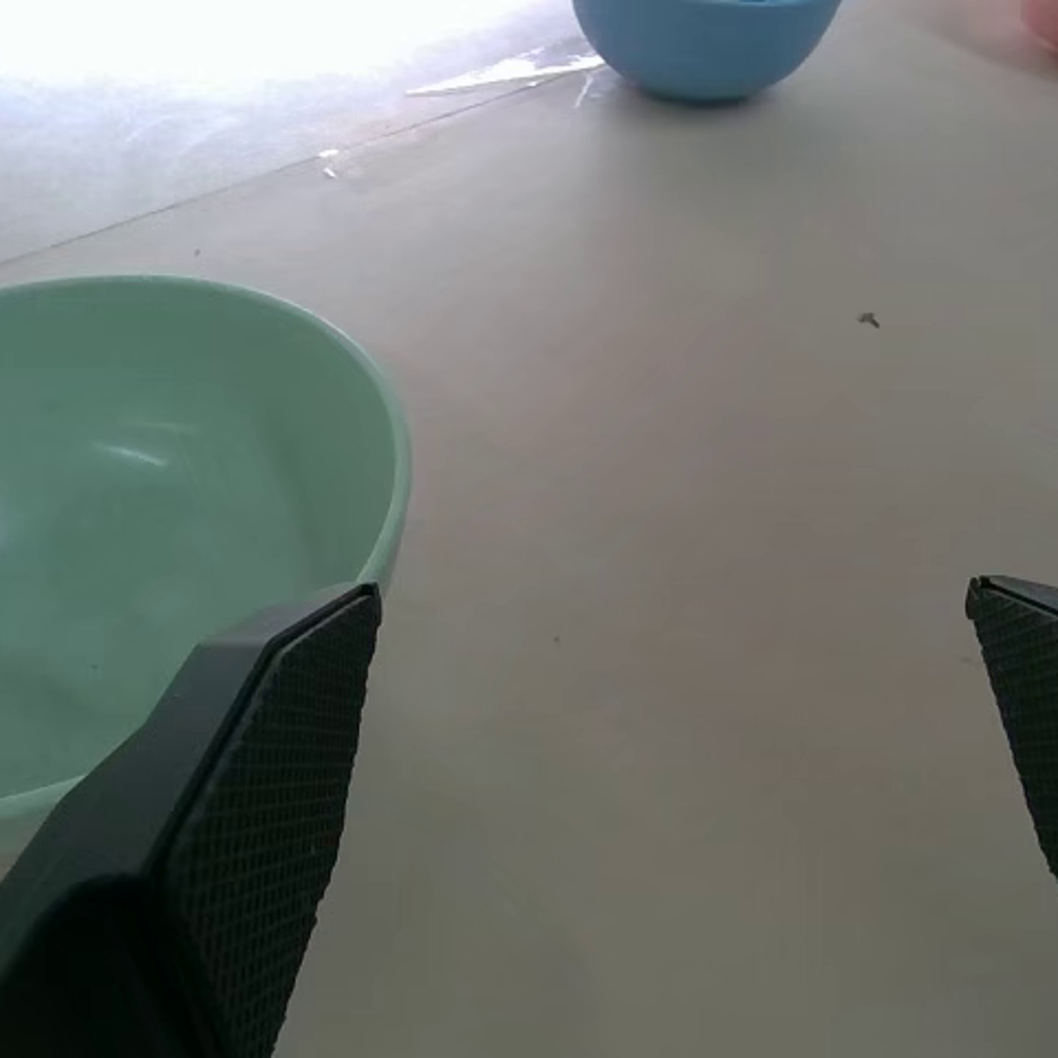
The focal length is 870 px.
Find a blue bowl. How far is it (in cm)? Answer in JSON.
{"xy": [741, 45], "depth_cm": 36.3}
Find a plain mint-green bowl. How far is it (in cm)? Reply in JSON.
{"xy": [124, 530], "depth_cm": 19.8}
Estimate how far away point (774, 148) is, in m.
0.35
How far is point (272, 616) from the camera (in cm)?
8.6
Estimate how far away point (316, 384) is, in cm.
18.7
